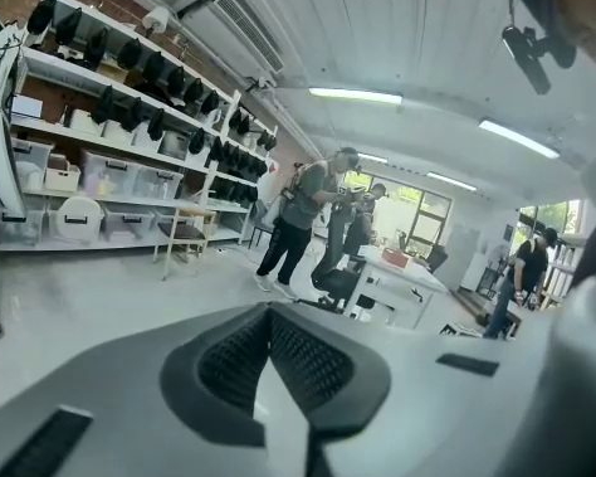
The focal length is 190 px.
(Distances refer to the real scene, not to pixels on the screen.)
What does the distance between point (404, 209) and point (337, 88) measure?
153.65 inches

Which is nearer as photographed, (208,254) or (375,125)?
(208,254)

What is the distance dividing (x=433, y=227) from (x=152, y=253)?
617.1 cm

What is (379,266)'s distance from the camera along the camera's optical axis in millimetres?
1301

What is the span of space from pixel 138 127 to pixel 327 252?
192.4 cm

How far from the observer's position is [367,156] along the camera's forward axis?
14.166ft

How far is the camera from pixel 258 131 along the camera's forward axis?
2437 millimetres

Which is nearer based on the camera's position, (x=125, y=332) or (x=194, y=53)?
(x=125, y=332)

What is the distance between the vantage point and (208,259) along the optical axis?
2105mm

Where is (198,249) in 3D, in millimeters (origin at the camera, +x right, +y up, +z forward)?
(-1094, -151, 1916)

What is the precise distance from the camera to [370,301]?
1490mm

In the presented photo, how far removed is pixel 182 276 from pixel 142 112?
153.9cm

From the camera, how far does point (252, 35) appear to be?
4.401 ft

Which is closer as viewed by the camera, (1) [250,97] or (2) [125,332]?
(2) [125,332]

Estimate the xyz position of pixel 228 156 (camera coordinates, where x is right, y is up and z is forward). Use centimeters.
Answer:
(-81.7, 97.0, 200.1)

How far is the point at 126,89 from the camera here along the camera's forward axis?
2.443 feet

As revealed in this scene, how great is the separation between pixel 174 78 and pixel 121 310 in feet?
6.026

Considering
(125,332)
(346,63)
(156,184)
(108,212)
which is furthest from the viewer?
(346,63)

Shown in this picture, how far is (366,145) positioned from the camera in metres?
3.954

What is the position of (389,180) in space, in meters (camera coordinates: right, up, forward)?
(2.515, 1.496, 4.866)

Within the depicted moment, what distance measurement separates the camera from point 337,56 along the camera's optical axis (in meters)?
1.726

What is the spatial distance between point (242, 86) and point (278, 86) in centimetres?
61.1

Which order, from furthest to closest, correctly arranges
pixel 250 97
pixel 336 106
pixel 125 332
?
pixel 336 106 → pixel 250 97 → pixel 125 332
